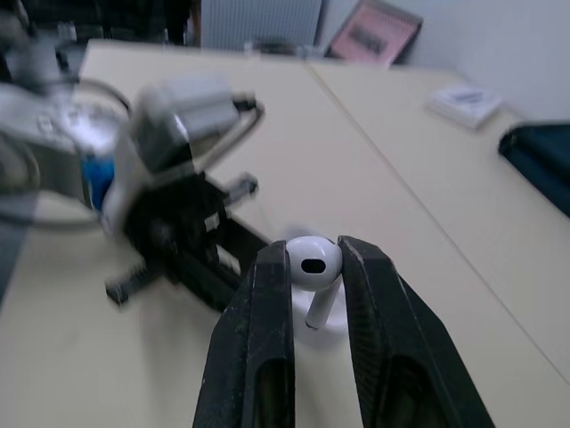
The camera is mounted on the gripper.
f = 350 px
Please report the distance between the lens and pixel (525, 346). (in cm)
29.3 centimeters
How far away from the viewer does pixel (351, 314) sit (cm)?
8.1 centimeters
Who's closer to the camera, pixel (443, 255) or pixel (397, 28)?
Pixel (443, 255)
